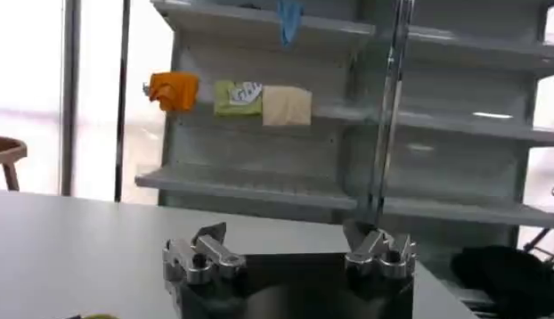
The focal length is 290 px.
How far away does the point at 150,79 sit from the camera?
3.699 ft

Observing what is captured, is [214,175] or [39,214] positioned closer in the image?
[39,214]

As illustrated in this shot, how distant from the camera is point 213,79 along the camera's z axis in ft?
4.959

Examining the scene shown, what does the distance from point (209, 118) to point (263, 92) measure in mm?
470

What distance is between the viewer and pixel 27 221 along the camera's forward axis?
0.474m

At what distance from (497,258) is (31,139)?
260.8cm

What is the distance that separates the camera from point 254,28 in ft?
4.028

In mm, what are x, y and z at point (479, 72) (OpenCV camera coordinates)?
(1051, -450, 1493)

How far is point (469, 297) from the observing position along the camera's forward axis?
47.24 inches

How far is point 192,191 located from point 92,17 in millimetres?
1306

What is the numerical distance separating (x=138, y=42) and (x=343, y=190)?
1.409 m

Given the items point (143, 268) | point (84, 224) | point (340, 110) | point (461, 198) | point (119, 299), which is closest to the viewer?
point (119, 299)

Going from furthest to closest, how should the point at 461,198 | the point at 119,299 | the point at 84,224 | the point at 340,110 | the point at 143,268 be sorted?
the point at 461,198 → the point at 340,110 → the point at 84,224 → the point at 143,268 → the point at 119,299

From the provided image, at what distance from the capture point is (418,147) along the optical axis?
1539mm

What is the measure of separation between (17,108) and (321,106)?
1.835 m

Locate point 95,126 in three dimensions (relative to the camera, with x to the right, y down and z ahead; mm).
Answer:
(-1088, -200, 1736)

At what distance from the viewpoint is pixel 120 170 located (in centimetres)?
106.2

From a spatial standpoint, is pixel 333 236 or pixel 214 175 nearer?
pixel 333 236

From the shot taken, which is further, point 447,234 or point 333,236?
point 447,234

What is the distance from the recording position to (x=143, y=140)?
5.647 ft

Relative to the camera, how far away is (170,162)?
59.20 inches

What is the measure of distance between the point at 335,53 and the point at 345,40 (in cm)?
19.7

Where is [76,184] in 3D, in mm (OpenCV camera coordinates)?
(-1242, 151, 1780)
